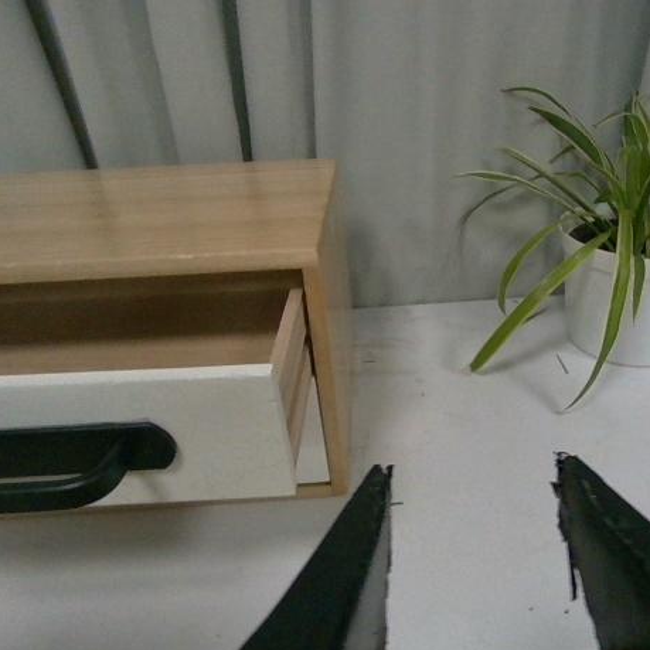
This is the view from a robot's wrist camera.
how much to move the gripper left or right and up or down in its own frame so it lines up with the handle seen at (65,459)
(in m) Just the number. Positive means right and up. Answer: -0.166, -0.106
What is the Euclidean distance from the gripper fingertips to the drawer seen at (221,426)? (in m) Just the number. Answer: 0.183
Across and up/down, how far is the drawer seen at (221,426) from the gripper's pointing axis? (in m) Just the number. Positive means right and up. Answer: -0.092, -0.092
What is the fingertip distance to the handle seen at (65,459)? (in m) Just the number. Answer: 0.232
